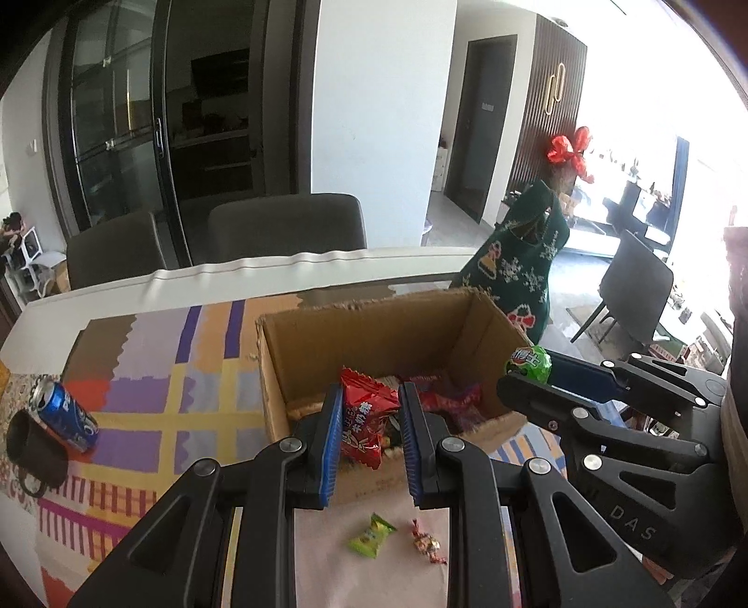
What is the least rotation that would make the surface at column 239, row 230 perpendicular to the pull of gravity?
~63 deg.
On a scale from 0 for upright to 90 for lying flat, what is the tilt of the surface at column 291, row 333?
~0 deg.
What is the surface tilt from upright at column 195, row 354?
~90 deg.
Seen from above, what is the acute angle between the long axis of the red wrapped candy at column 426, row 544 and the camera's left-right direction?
~54 deg.
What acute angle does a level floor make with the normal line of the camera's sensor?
~40 deg.
